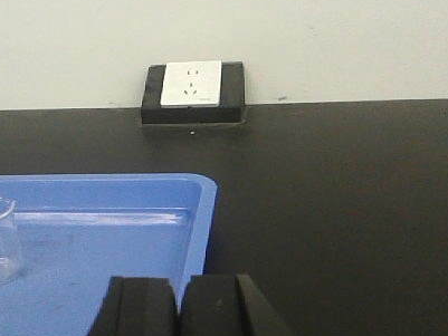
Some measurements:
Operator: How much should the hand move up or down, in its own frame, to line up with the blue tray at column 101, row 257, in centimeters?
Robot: down: 16.8
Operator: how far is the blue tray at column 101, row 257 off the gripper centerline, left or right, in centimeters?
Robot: left: 6.3
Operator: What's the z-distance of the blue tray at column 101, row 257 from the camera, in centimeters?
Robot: 47.3
